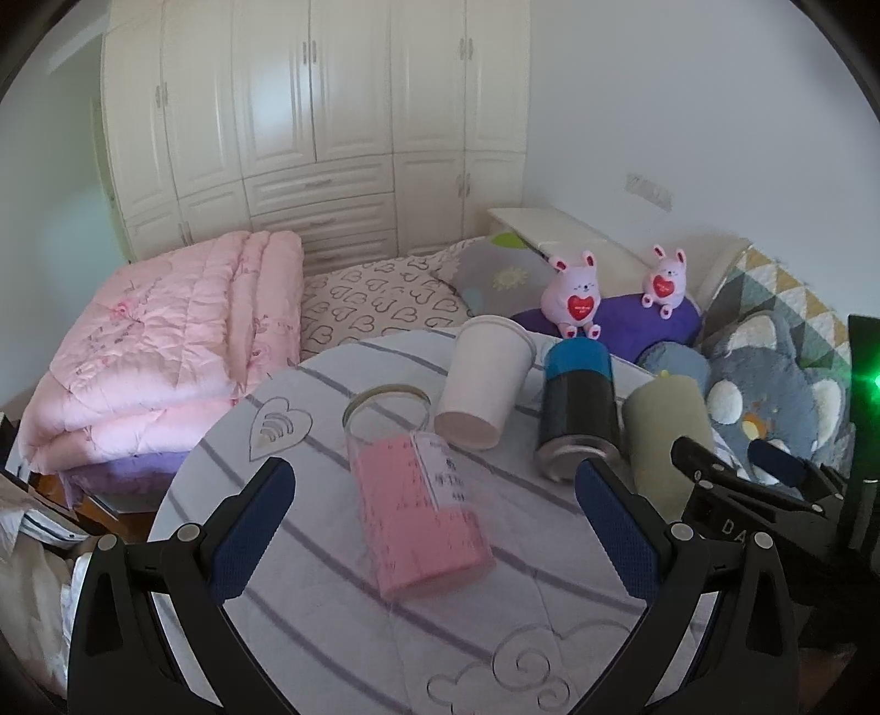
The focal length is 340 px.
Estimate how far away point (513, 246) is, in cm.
119.9
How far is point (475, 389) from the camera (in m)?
0.24
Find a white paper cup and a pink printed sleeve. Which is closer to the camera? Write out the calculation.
White paper cup: pixel (483, 383), depth ≈ 24.7 cm
Pink printed sleeve: pixel (421, 495), depth ≈ 16.8 cm
Depths: 16.8 < 24.7
Closer to the camera: pink printed sleeve
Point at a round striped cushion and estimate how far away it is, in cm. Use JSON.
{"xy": [330, 633], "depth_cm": 15.2}
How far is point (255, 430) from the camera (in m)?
0.27
